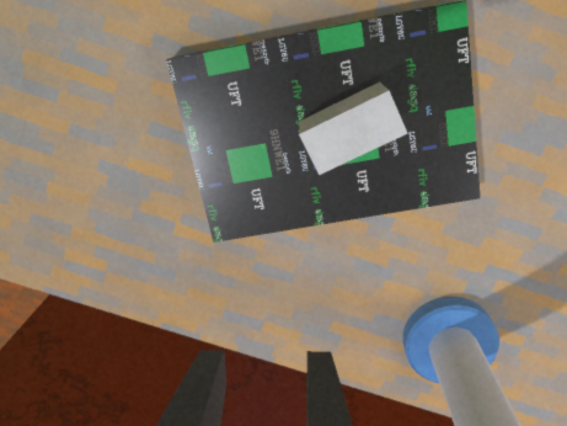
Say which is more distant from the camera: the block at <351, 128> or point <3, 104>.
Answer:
point <3, 104>
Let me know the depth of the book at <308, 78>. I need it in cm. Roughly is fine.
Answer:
43
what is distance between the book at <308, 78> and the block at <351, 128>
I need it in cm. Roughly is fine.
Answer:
7
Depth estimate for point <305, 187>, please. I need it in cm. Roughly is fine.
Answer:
46
